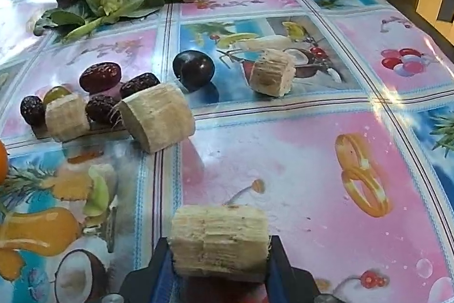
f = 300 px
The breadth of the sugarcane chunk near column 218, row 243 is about four centimetres.
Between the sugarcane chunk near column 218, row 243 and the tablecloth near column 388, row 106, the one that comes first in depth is the sugarcane chunk.
